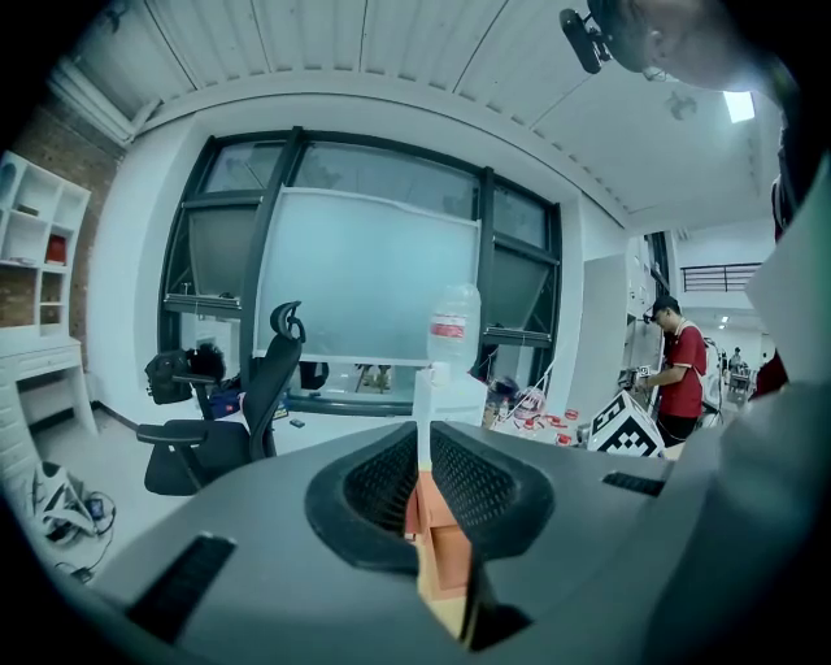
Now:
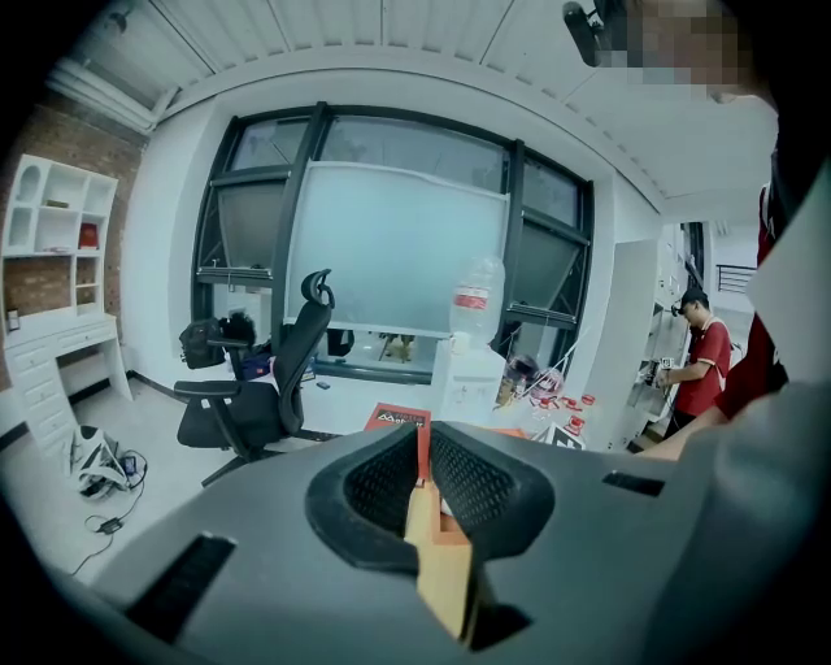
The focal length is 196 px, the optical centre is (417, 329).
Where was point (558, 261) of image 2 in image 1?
[530, 282]
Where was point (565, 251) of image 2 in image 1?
[535, 272]
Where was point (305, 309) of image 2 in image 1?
[275, 342]
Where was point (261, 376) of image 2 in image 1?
[230, 413]
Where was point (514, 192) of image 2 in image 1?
[485, 219]
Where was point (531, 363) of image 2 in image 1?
[511, 383]
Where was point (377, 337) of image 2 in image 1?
[352, 367]
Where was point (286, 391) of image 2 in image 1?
[257, 432]
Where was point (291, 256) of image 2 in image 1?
[261, 285]
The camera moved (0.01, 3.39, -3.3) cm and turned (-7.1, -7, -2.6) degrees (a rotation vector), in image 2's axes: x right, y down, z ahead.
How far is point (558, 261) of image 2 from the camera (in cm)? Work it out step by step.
Same point in image 1: (530, 282)
Lens distortion: too large to triangulate
Depth ≈ 155.2 cm
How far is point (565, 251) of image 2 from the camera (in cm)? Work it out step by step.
Same point in image 1: (535, 272)
Lens distortion: too large to triangulate
Depth ≈ 152.2 cm
